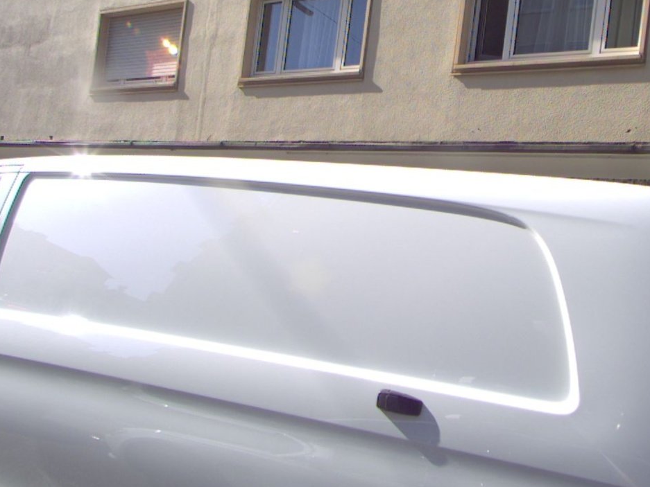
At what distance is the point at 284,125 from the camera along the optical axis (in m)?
10.2

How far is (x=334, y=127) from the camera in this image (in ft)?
31.7

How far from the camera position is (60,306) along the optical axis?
2.63 metres

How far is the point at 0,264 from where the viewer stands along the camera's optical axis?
291 centimetres

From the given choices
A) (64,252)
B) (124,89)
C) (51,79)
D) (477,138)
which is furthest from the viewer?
(51,79)

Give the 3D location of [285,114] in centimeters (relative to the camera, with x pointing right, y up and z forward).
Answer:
(-55, 181, 1025)

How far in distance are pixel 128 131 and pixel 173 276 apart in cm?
1057

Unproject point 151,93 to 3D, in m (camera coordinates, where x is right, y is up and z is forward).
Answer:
(-2.88, 2.41, 12.07)

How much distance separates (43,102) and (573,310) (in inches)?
551

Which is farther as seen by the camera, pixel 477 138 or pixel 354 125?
pixel 354 125

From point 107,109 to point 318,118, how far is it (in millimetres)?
4753

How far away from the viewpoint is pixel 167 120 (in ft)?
38.6

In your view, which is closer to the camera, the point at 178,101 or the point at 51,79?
the point at 178,101

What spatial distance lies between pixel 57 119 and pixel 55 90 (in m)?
0.57

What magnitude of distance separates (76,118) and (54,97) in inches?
34.3

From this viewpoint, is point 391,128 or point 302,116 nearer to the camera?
point 391,128

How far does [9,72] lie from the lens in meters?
14.8

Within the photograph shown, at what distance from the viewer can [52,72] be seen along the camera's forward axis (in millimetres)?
13916

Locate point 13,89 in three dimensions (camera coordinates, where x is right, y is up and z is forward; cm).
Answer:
(-621, 296, 1464)

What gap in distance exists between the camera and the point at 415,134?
8.87m

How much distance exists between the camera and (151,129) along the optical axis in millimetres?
12016

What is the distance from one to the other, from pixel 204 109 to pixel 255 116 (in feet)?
3.89

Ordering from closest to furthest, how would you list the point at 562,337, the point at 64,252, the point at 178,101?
1. the point at 562,337
2. the point at 64,252
3. the point at 178,101
